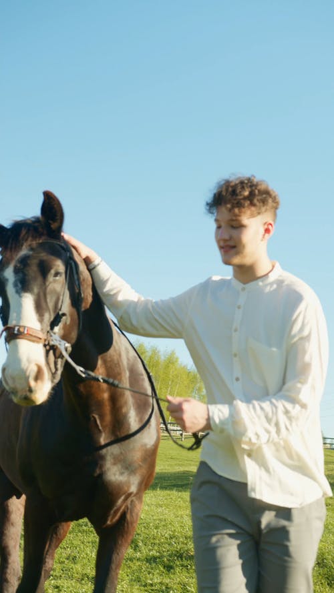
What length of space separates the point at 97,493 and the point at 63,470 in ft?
0.90

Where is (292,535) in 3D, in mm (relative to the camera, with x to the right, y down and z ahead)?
(507, 970, 2740)

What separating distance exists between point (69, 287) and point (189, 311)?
37.2 inches

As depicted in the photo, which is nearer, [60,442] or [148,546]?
[60,442]

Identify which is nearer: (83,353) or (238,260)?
(238,260)

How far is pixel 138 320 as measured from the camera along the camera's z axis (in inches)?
141

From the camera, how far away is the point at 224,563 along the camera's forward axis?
2.75 metres

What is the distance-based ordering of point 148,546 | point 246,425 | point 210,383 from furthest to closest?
point 148,546
point 210,383
point 246,425

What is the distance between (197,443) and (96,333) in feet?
4.61

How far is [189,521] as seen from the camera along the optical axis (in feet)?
34.0

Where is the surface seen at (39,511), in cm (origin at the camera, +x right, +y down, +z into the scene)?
(-86, 145, 455)

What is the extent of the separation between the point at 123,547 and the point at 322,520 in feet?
6.62

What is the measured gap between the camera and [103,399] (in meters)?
4.38

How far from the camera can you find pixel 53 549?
5648mm

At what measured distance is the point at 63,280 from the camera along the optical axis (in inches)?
150

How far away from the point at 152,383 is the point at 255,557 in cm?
213

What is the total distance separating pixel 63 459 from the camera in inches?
175

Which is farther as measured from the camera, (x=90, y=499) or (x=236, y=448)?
(x=90, y=499)

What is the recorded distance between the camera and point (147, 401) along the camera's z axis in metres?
4.87

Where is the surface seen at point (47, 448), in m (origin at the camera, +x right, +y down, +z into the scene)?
(-0.79, 1.01, 4.51)

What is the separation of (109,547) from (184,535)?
433cm

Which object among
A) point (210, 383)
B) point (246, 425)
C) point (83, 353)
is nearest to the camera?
point (246, 425)

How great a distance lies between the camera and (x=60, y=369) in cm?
368
